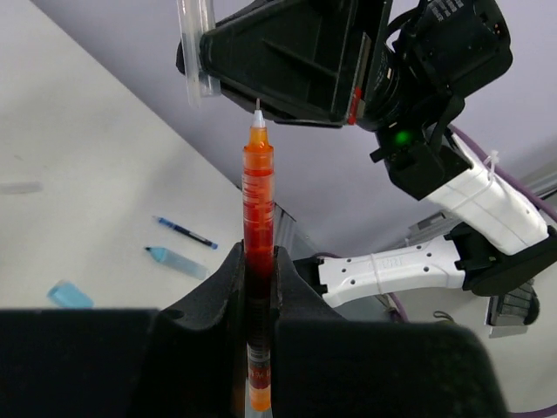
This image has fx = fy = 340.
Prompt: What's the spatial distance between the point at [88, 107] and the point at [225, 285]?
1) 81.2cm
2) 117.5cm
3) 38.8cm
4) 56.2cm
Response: 4

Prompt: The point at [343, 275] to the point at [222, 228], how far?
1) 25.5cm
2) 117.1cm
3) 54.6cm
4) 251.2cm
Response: 1

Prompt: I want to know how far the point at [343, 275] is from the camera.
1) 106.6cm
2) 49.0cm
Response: 2

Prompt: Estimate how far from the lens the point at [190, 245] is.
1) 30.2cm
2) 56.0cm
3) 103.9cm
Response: 2

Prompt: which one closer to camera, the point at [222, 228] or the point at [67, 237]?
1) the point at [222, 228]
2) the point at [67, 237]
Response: 2

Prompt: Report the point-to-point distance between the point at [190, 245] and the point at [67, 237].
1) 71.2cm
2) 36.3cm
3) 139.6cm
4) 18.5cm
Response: 4

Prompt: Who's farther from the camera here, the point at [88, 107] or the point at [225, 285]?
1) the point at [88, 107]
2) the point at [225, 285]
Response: 1

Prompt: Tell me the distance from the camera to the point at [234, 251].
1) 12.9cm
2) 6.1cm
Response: 1

